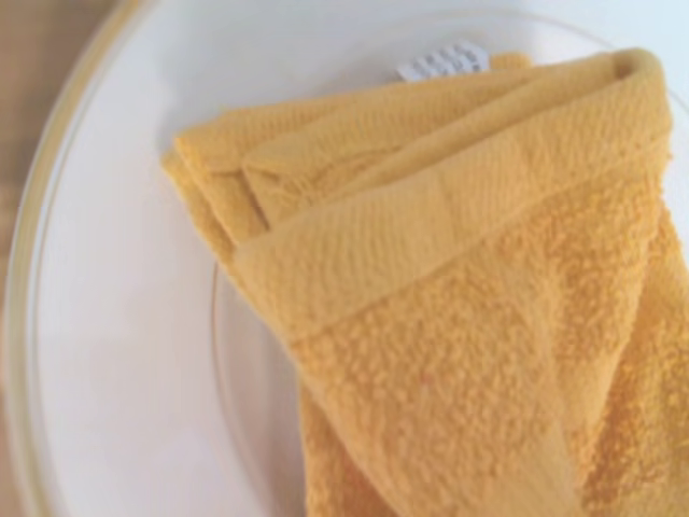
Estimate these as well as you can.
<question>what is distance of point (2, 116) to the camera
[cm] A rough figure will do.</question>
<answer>16 centimetres</answer>
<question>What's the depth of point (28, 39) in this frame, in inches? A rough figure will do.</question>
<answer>7 inches</answer>
